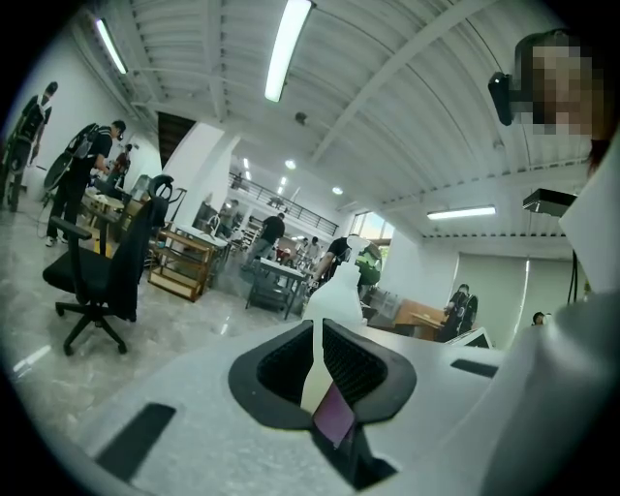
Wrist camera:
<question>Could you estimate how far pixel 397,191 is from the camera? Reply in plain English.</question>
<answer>It's about 2.55 m away.</answer>
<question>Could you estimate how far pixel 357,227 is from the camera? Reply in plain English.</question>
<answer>It's about 5.33 m away.</answer>
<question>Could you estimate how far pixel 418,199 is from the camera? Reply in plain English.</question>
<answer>It's about 2.33 m away.</answer>
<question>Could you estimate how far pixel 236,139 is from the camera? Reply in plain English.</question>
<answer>It's about 2.07 m away.</answer>
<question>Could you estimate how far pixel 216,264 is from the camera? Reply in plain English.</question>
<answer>It's about 2.07 m away.</answer>
